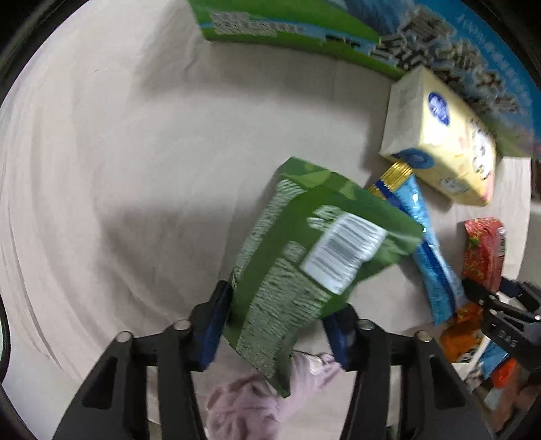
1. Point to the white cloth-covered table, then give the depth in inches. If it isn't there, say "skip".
(118, 152), 3.6 in
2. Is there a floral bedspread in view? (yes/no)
no
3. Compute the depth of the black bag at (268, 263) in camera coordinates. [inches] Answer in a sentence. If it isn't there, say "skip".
skip
